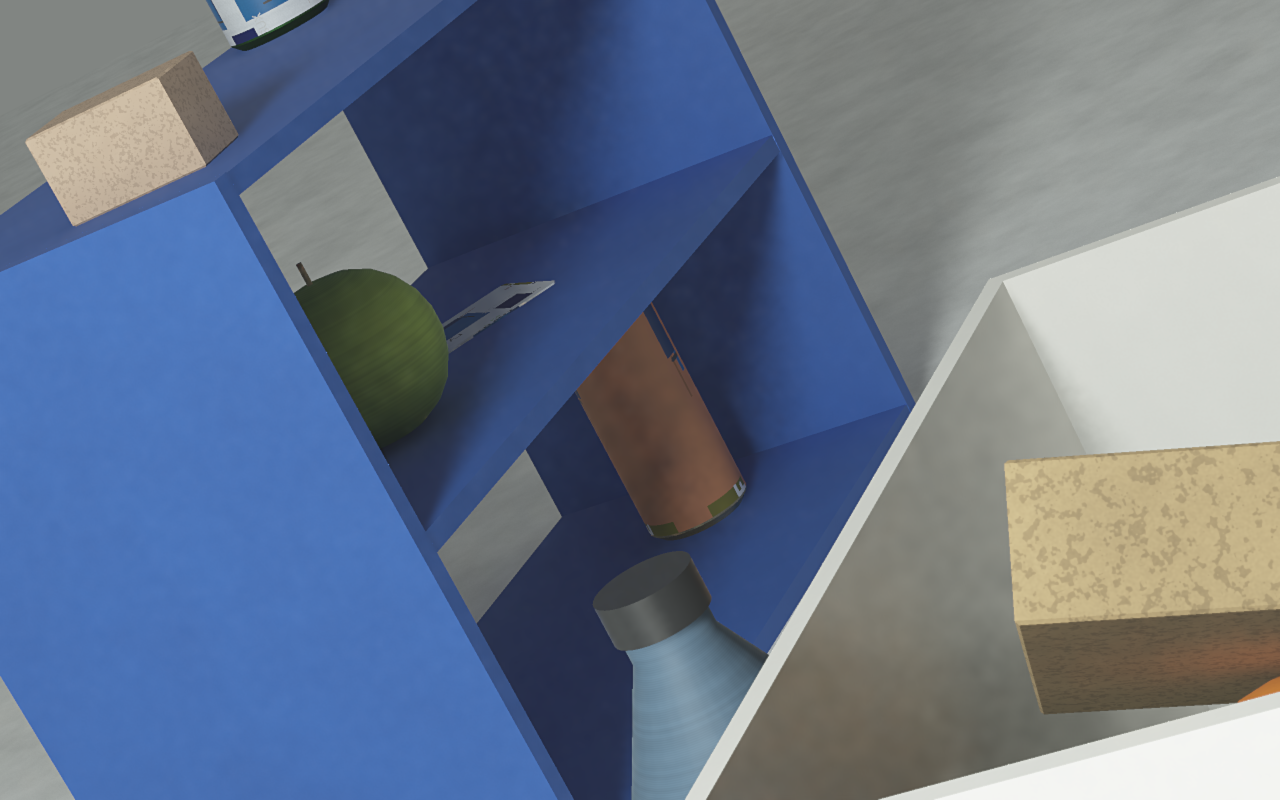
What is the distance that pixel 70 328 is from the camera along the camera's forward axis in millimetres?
1116

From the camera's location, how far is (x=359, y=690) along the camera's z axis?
114.4cm

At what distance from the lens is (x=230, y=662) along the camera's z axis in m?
1.160

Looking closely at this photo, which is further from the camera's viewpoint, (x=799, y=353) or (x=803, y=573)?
(x=799, y=353)

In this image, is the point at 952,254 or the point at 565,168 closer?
the point at 565,168

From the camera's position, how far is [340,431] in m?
1.093

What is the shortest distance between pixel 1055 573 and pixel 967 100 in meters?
1.483

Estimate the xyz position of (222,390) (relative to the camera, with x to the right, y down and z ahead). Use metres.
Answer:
(-0.153, -0.003, 1.104)

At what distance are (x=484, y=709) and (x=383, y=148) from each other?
0.477 metres

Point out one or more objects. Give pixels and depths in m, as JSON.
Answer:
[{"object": "can", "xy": [661, 433], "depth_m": 1.441}]

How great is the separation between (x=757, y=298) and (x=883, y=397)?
0.260 feet

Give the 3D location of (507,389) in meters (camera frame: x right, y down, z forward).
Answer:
(-0.055, -0.004, 1.245)

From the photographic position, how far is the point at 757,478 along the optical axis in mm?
1493

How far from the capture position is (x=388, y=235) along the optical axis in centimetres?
261.5

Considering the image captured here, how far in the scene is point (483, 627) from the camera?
4.873ft

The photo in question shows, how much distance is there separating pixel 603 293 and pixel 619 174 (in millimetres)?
182

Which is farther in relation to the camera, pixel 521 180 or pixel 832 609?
pixel 521 180

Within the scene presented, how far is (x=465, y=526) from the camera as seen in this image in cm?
169.4
